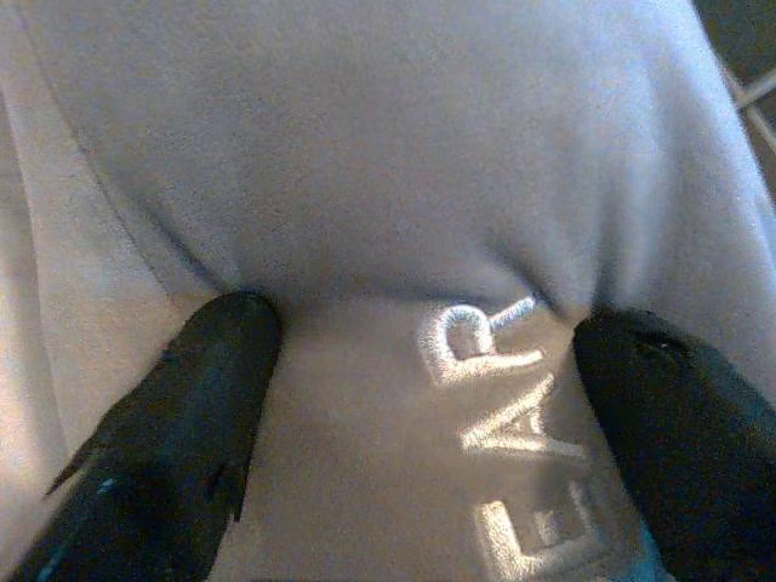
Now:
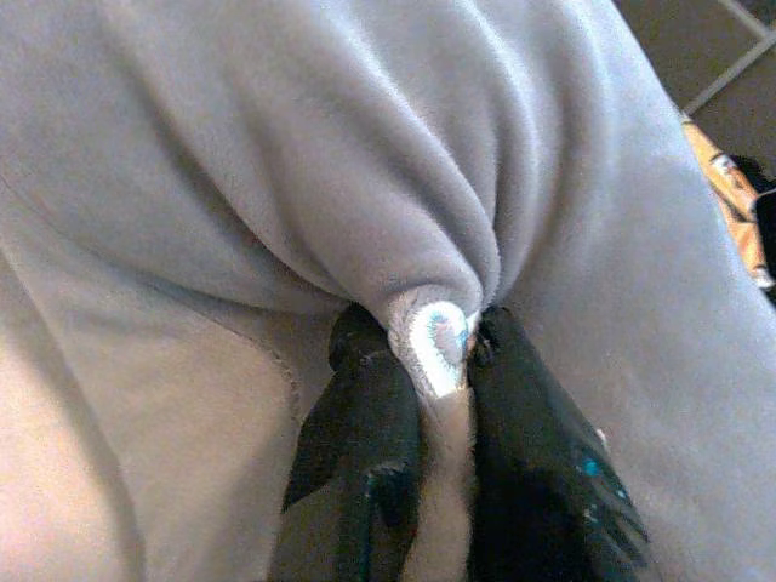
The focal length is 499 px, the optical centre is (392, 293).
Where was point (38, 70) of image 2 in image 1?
out of view
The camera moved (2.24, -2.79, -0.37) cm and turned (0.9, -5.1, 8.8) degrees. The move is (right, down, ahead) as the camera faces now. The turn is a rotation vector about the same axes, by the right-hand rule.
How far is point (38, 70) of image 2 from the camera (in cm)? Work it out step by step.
Match in image 1: out of view, so can't triangulate
Estimated depth ≈ 7.2 cm
